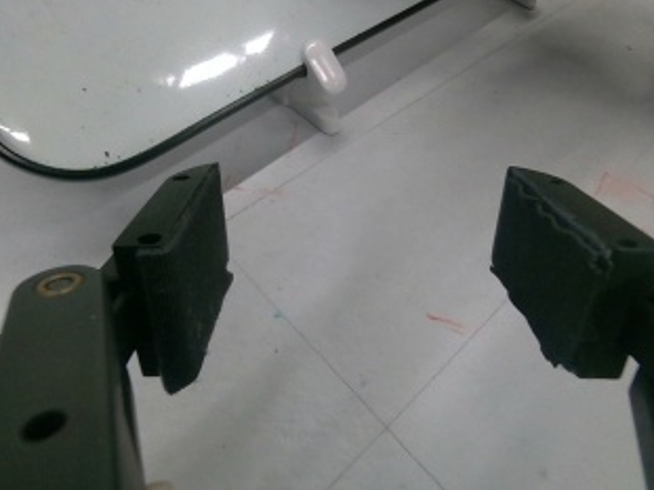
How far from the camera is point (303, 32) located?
179mm

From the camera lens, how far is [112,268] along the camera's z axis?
82mm

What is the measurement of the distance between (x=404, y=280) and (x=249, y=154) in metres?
0.09

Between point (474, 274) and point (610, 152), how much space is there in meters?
0.10

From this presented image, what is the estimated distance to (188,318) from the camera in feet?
0.27

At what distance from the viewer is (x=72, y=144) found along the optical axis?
0.14m

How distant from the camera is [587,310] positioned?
0.259 feet

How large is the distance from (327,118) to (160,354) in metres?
0.14

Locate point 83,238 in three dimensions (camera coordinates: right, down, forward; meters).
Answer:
(-0.088, -0.002, 0.166)

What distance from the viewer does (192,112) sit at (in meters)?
0.16

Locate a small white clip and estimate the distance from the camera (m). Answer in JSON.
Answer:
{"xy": [324, 70], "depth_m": 0.178}

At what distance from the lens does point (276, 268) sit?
0.17 metres

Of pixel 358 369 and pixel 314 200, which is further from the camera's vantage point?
pixel 314 200

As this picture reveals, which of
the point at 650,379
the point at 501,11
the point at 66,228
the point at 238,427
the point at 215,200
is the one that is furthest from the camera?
the point at 501,11

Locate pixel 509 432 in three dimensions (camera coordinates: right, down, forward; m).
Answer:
(0.057, 0.058, 0.141)

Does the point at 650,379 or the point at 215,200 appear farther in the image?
the point at 215,200

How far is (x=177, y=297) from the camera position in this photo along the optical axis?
0.260 ft

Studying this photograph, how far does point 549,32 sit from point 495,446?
0.784 feet
